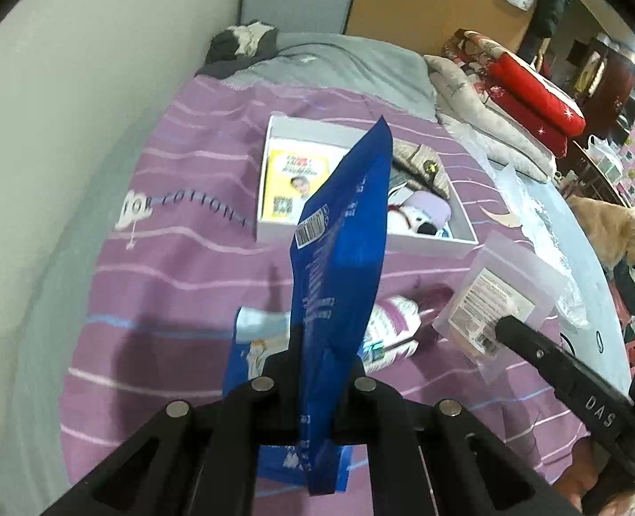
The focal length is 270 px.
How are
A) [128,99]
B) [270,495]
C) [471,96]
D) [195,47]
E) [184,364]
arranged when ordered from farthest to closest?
[471,96]
[195,47]
[128,99]
[184,364]
[270,495]

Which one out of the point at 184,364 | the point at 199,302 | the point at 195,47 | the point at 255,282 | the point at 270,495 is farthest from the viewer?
the point at 195,47

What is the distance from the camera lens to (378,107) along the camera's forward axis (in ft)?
1.54

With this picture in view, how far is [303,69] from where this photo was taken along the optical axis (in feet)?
1.94

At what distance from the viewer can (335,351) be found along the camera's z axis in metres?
0.07

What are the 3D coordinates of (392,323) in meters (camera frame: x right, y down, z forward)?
(0.059, 0.050, 0.203)

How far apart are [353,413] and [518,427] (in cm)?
28.5

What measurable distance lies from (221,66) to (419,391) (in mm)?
887

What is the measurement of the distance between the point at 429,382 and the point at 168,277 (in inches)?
9.55

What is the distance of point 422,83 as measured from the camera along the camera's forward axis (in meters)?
0.74

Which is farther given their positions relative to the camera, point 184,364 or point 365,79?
point 365,79

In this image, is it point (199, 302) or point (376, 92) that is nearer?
point (199, 302)

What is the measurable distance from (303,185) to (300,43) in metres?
0.76

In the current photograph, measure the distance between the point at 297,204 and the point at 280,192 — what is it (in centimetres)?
2.2

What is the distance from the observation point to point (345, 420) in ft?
0.23

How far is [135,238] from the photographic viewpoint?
20.2cm

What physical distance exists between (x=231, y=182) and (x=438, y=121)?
77.9cm

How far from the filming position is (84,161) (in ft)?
0.96

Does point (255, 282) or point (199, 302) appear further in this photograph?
point (255, 282)

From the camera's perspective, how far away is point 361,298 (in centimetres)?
7.1

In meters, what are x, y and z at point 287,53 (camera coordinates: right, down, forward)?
(-0.088, -0.640, 0.680)

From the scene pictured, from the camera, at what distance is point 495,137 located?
28.78 inches

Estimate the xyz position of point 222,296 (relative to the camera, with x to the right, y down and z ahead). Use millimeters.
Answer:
(-78, 32, 216)
